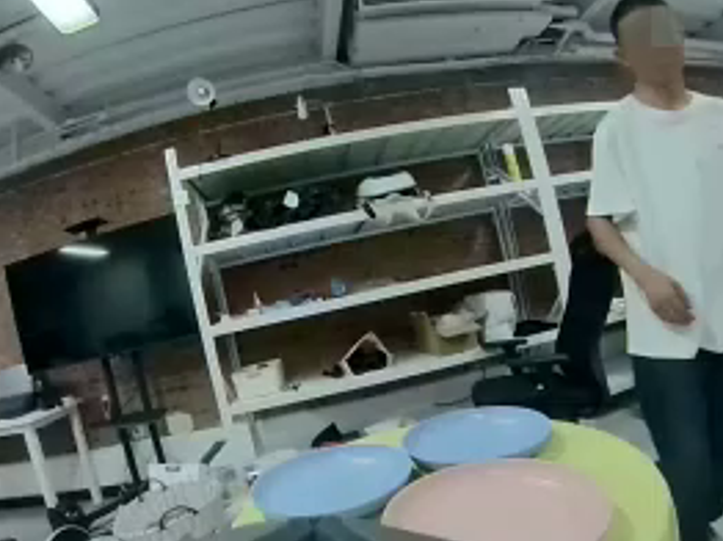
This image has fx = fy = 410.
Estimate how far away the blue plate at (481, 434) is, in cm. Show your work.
Actual size ~ 24.4 cm
Opposite edges: (407, 444), (549, 426)
Size in pixels = sqrt((549 - 407)**2 + (444 - 426)**2) = 143 px
Distance = focal length * actual size / size in pixels = 410 * 24.4 / 143 = 70.0 cm
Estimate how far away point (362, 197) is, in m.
2.268
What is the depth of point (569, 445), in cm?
57.5
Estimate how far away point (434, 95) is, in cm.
274.2
